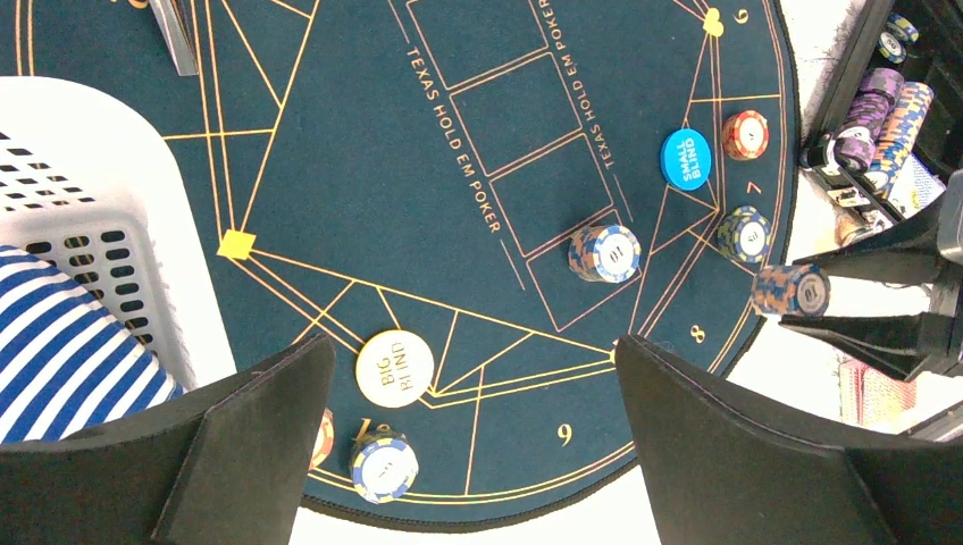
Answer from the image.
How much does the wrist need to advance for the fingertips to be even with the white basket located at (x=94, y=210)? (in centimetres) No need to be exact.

~10 centimetres

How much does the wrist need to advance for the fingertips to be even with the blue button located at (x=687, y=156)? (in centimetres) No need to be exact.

~25 centimetres

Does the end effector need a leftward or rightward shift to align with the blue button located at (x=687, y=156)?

right

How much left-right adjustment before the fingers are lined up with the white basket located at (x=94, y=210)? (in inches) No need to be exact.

left 8 inches

